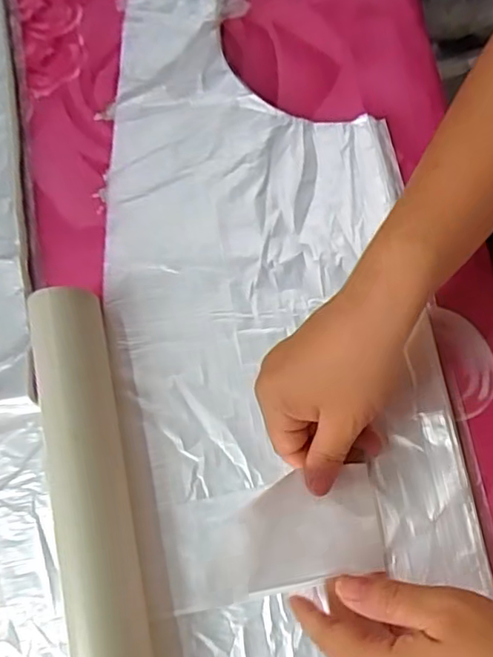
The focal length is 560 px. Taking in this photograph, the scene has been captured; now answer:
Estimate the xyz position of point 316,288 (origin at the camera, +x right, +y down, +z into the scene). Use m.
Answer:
(0.050, -0.023, 0.367)

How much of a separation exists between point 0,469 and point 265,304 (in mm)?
189

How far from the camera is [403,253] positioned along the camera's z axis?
0.872 feet

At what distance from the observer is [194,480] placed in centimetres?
33.9

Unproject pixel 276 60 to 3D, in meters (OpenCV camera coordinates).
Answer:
(0.030, -0.183, 0.436)

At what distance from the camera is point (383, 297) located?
26.5 cm

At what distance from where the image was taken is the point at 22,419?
0.378 meters

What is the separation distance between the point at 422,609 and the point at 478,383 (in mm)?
155

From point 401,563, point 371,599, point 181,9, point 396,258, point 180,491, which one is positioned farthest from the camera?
point 181,9

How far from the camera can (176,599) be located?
313 mm

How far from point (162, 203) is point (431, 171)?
0.641ft

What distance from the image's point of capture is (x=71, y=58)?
476 mm

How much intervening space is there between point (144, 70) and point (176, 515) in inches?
12.09

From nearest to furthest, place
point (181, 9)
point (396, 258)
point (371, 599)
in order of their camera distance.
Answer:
point (371, 599)
point (396, 258)
point (181, 9)

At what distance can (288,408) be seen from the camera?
0.938ft

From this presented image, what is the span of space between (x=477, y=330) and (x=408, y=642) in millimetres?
197

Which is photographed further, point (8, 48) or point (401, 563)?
point (8, 48)

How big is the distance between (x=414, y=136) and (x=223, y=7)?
165 mm

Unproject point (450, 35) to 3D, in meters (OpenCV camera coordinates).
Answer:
(0.358, -0.485, 0.984)

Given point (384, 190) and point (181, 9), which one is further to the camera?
point (181, 9)

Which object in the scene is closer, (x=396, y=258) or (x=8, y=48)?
(x=396, y=258)

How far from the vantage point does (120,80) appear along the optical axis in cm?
44.9

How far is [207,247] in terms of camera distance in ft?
1.289
